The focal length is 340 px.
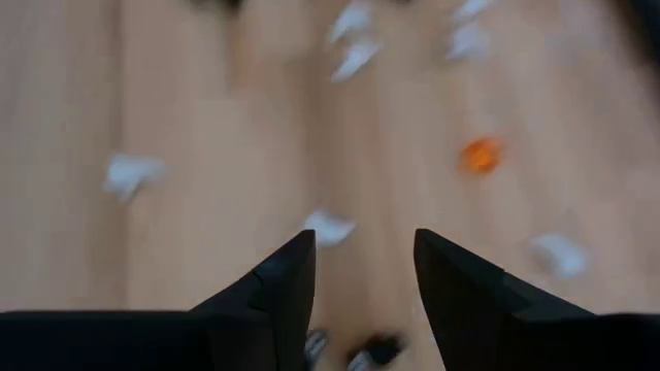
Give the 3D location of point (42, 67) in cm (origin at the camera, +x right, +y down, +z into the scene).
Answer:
(-19.7, -8.1, 22.5)

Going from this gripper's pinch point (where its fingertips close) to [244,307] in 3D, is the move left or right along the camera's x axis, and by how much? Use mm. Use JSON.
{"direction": "left", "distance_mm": 26}

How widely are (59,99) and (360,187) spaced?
20.7 cm

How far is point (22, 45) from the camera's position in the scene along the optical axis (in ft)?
0.750

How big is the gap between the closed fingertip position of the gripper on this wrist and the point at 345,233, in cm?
9.2

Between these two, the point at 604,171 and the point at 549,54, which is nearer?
the point at 604,171

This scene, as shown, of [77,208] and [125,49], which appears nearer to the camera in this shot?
[77,208]

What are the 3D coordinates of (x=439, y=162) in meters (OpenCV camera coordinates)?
(0.070, -0.016, 0.220)

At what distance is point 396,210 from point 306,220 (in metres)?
0.056

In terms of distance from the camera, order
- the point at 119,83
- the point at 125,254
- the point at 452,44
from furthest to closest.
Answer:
the point at 452,44 > the point at 119,83 > the point at 125,254

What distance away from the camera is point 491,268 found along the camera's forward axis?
7.7 cm

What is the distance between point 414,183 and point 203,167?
13.4 cm

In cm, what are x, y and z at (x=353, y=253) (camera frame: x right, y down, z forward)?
(1.2, 4.0, 20.1)

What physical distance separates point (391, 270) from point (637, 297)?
152 millimetres

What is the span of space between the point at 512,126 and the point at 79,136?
28.7 centimetres

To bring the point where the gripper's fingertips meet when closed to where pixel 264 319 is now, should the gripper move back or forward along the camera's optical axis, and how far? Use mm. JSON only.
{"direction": "back", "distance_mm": 54}

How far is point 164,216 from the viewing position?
20.1 centimetres

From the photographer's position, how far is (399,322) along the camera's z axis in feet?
0.627

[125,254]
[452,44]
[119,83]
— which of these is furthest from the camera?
[452,44]

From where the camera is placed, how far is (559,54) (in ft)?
0.822

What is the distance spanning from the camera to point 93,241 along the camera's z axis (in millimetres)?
195

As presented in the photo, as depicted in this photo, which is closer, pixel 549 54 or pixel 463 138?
pixel 463 138

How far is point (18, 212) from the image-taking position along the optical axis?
197mm

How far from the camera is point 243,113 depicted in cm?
22.3

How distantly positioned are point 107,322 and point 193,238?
175 mm

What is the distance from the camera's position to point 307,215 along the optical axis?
206 millimetres

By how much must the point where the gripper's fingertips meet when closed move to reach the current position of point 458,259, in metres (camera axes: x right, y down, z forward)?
(0.020, -0.001, -0.027)
